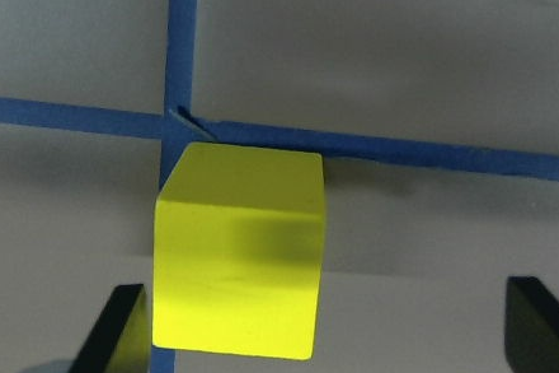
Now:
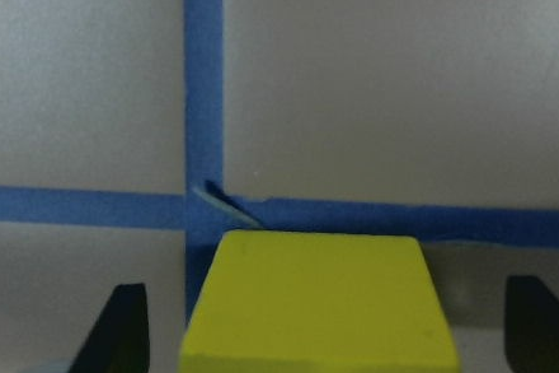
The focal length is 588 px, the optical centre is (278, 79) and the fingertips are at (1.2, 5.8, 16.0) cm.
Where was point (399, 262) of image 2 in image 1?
[304, 165]
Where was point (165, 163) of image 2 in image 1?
[150, 92]
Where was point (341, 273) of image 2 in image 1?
[268, 171]
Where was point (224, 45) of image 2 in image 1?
[197, 12]
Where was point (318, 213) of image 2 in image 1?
[255, 133]
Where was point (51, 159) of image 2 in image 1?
[68, 84]
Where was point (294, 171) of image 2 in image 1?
[241, 103]
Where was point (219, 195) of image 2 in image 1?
[187, 116]
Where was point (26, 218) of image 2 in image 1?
[47, 124]
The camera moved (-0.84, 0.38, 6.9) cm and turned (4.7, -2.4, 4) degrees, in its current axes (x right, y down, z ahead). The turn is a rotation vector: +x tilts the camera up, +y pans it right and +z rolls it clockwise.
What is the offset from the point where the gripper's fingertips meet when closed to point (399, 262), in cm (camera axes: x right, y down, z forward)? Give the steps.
In image 1: (304, 165)
Lens distortion: small
Without the rotation = (304, 165) rotated by (-4.7, 2.4, -4) degrees = (337, 212)
Disparity in x = 337 - 399 = -62 px
Pixels from centre = 337 - 278 = 59 px
Depth = (focal length * move right - pixels from centre * move ahead) / disparity = (588 * (-0.84) - 59 * 6.9) / (-62) = (-493.92 - 407.1) / (-62) = -901.02 / (-62) = 14.5 cm
Right of the camera = (x - centre x) * depth / focal length = (399 - 278) * 14.5 / 588 = 3.0 cm
Down from the camera = (y - centre y) * depth / focal length = (262 - 79) * 14.5 / 588 = 4.5 cm
Offset = (right, down, depth) - fingertips = (3.0, 4.5, 14.5) - (1.2, 5.8, 16.0) = (1.8, -1.3, -1.5) cm
Between the fingers? maybe
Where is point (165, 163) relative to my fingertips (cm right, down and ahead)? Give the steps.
In image 1: (150, 92)
Lens distortion: small
Without the rotation = (150, 92) rotated by (-4.7, 2.4, -4) degrees = (178, 148)
Disparity in y = 148 - 163 = -15 px
Pixels from centre = 148 - 79 = 69 px
Depth = (focal length * move down - pixels from centre * move ahead) / disparity = (588 * 0.38 - 69 * 6.9) / (-15) = (223.44 - 476.1) / (-15) = -252.66 / (-15) = 16.8 cm
Right of the camera = (x - centre x) * depth / focal length = (165 - 278) * 16.8 / 588 = -3.2 cm
Down from the camera = (y - centre y) * depth / focal length = (163 - 79) * 16.8 / 588 = 2.4 cm
Offset = (right, down, depth) - fingertips = (-3.2, 2.4, 16.8) - (1.2, 5.8, 16.0) = (-4.4, -3.4, 0.8) cm
Between the fingers? no
